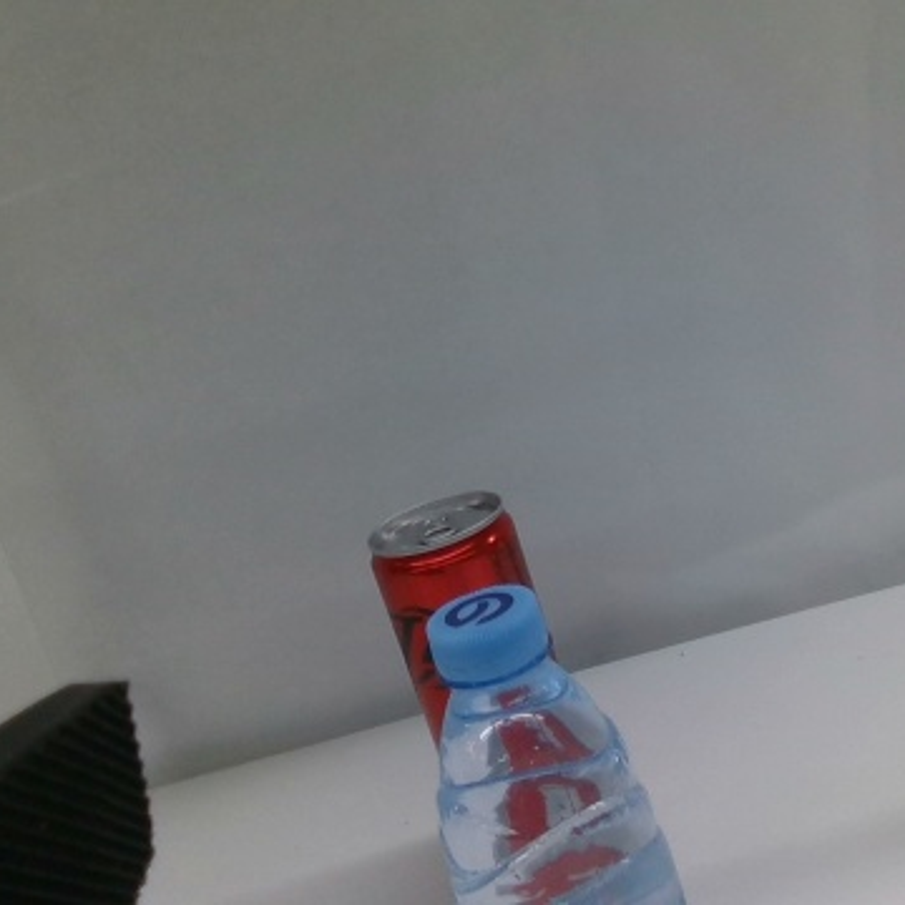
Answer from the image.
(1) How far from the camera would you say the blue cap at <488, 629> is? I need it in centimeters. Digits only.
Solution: 29.5
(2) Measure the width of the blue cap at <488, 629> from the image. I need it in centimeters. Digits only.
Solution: 3.0
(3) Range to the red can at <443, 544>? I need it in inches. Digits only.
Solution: 16.5
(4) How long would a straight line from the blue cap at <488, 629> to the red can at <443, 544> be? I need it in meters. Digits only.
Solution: 0.126
